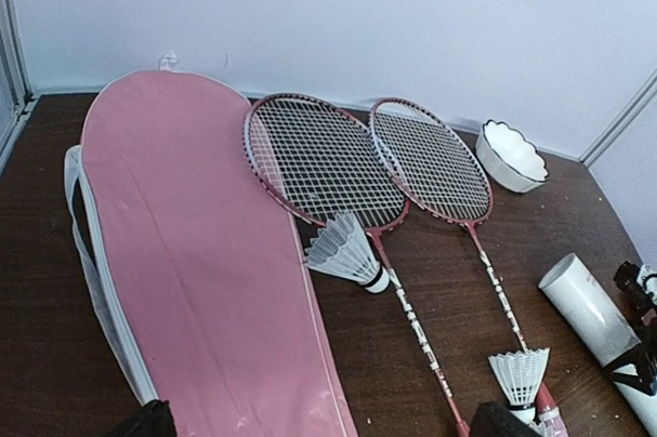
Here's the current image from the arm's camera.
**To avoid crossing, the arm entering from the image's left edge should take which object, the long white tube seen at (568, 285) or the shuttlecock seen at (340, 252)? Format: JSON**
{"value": "the shuttlecock"}

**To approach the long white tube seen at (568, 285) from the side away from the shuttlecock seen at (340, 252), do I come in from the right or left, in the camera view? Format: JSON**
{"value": "right"}

